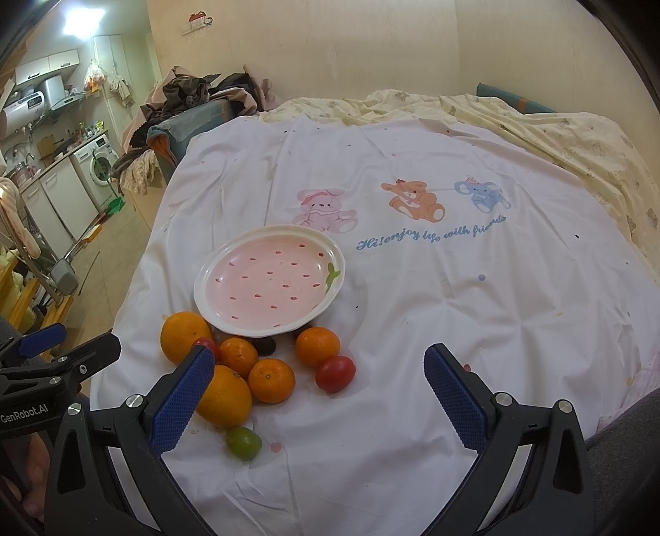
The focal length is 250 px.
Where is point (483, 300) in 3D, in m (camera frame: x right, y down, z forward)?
(0.203, 0.032, 0.269)

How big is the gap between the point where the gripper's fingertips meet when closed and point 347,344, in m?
0.14

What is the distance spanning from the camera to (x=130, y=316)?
282 mm

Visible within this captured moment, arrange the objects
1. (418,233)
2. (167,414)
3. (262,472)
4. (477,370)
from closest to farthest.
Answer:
(167,414) < (262,472) < (477,370) < (418,233)

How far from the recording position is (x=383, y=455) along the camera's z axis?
16.1 cm

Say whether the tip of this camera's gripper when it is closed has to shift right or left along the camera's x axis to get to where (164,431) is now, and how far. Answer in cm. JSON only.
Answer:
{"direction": "left", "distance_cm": 5.3}

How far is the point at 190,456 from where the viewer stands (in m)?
0.17

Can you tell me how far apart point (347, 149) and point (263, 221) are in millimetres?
339

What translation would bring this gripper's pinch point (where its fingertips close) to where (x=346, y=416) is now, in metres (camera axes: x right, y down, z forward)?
(0.022, 0.085, 0.065)

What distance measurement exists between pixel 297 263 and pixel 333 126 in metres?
0.67

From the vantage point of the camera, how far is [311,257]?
1.183 feet

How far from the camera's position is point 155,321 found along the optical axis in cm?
28.1

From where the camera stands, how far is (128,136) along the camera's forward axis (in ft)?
2.52

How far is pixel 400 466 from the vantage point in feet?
0.50

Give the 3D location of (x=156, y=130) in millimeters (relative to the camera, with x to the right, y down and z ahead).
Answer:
(-388, -342, 437)

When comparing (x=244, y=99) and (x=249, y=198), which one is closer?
(x=249, y=198)

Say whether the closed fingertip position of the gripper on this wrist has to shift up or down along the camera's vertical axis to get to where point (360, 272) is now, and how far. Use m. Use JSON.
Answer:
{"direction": "up", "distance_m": 0.039}

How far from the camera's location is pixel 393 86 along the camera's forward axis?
4.191 ft

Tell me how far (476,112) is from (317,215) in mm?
994

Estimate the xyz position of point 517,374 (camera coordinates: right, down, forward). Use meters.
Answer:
(0.208, 0.106, 0.194)

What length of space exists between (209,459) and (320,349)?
0.512 feet

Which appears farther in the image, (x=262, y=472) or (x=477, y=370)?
(x=477, y=370)

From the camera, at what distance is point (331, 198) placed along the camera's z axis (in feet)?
1.49

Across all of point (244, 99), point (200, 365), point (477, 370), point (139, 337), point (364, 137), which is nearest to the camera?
point (200, 365)

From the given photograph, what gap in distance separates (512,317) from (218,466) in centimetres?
35.7

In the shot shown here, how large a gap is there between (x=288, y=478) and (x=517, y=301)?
0.33m

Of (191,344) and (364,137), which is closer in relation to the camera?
(191,344)
